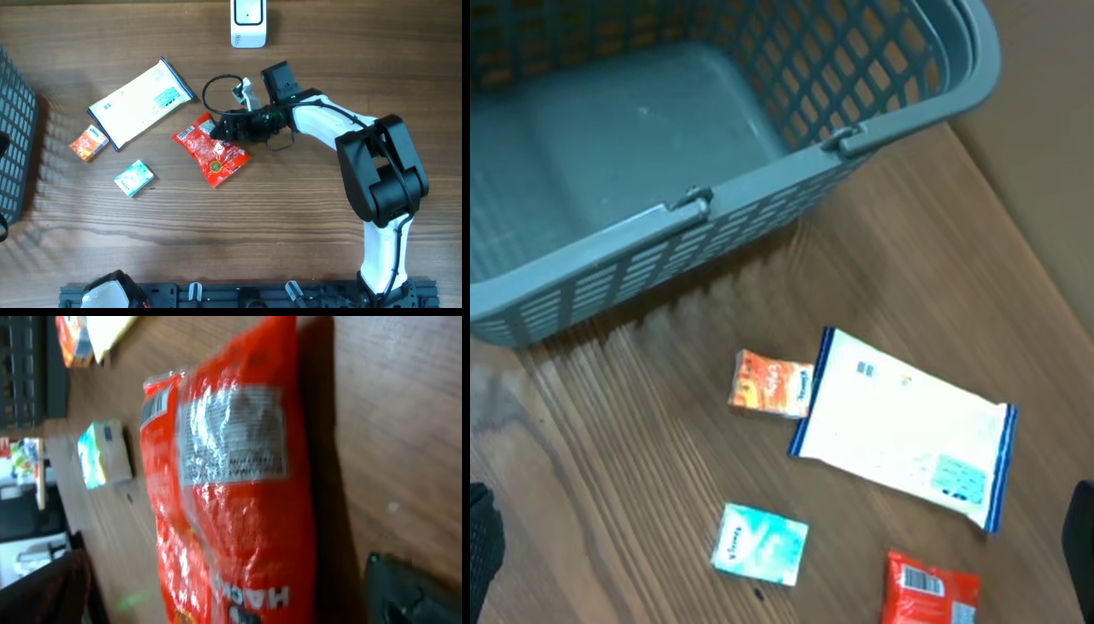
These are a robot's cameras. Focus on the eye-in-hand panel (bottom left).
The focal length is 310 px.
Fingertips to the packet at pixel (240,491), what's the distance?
23 millimetres
